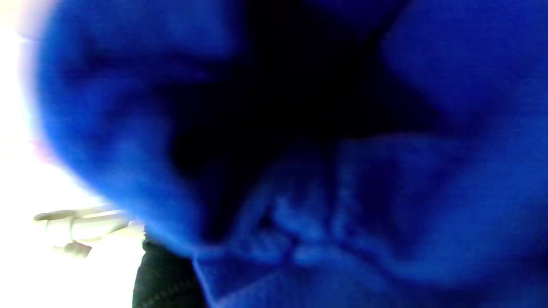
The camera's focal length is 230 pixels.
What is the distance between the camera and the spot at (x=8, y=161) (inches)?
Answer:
Close to 3.2 inches.
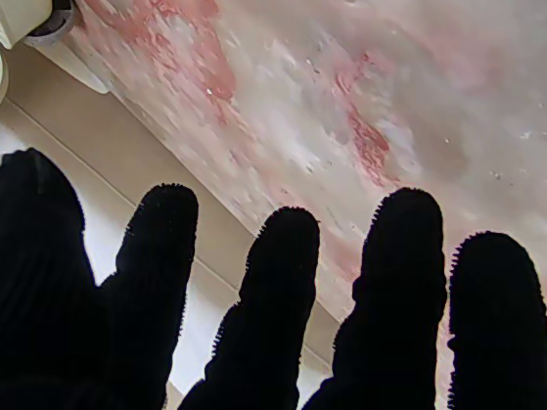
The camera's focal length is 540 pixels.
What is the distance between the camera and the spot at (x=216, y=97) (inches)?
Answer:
Close to 12.9 inches.
